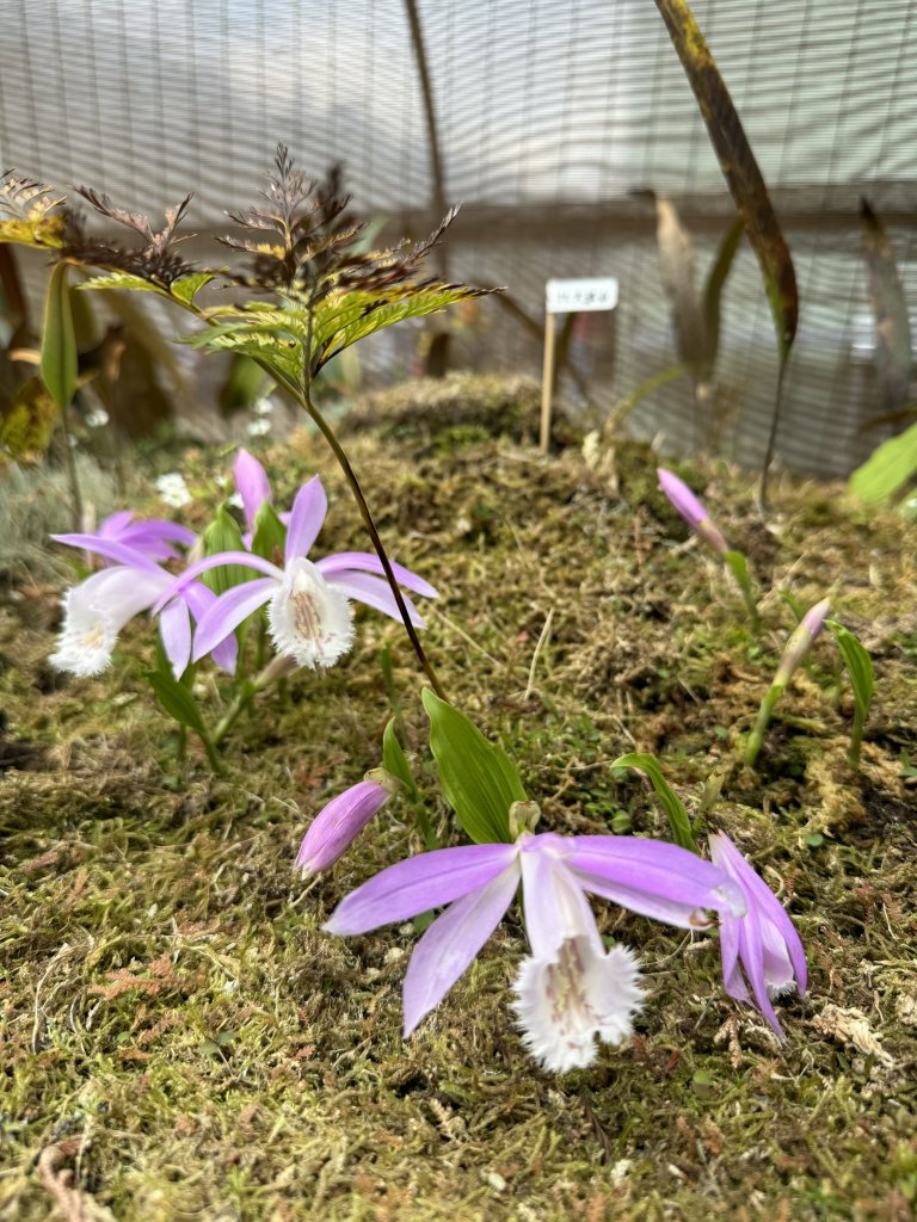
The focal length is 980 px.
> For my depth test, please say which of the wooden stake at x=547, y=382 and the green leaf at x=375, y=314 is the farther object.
wooden stake
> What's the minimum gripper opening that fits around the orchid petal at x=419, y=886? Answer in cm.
1.1
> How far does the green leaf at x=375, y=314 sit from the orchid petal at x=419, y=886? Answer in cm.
12.0
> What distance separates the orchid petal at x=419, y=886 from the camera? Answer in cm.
19.6
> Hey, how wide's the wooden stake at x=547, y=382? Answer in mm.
5
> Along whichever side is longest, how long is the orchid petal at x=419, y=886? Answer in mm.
41
